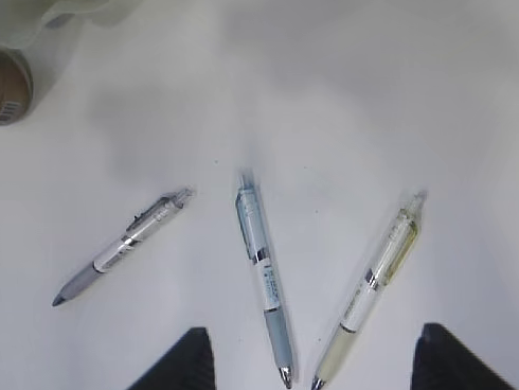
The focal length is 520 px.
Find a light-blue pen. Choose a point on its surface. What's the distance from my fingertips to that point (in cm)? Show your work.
Where the fingertips would meet: pixel (309, 340), depth ~ 12.1 cm
Light-blue pen: pixel (250, 213), depth ~ 34.4 cm
Ahead = object depth - fingertip depth = 34.4 - 12.1 = 22.3 cm
Right of the fingertips ~ -4.1 cm
Down from the fingertips ~ -3.7 cm
Distance = sqrt(ahead**2 + right**2 + down**2) = sqrt(22.3**2 + (-4.1)**2 + (-3.7)**2) = 23.0 cm
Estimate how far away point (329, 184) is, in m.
0.335
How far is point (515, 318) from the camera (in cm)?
30.8
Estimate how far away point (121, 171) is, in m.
0.383
